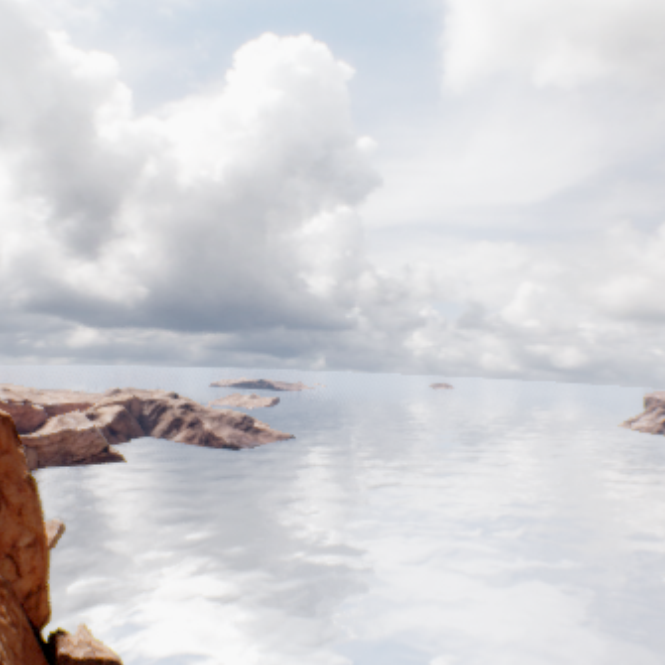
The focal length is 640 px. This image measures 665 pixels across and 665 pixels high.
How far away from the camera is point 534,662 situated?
5487 cm

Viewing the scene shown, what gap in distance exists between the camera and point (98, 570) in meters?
69.6

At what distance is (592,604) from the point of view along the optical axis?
67.8 metres

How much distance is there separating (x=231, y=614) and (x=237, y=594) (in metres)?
4.69

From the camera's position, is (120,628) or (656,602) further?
(656,602)

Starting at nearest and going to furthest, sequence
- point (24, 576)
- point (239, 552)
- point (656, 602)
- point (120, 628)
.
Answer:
point (24, 576) → point (120, 628) → point (656, 602) → point (239, 552)

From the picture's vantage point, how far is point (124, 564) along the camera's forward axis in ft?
235

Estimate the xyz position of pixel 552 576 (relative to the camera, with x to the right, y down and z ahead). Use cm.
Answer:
(2495, 2805, 7519)

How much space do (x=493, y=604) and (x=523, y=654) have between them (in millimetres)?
10113

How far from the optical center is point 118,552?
75.4 meters

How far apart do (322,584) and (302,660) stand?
16.4 m

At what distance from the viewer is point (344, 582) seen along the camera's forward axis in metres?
70.0

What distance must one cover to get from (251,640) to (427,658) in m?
15.1

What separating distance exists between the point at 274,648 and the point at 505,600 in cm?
2610

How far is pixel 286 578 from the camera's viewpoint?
7016 centimetres

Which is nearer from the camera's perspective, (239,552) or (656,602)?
(656,602)

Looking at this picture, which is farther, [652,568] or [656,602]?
[652,568]

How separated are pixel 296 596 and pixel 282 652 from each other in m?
11.7

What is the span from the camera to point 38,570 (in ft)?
180

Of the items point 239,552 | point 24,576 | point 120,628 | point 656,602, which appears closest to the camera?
point 24,576

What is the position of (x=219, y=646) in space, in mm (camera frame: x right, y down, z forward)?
(-9843, 26705, 54281)

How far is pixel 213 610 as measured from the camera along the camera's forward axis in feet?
200

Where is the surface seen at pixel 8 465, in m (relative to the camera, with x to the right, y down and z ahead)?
(-29.02, 11.90, 55.40)
